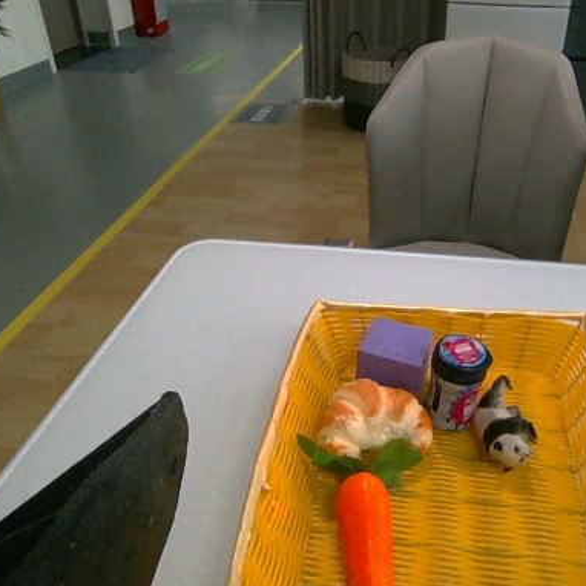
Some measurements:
In the approach direction, what's the distance between the fingertips and the tray at [560, 551]? A rough figure will do.
around 8 inches
Determine the left-right offset of the tray at [560, 551] from the fingertips. A rough figure will do.
right: 5 inches
How far is the tray at [560, 551] displaced vertically from the end effector's aim, in the end effector frame? A rough figure will do.
down: 13 inches
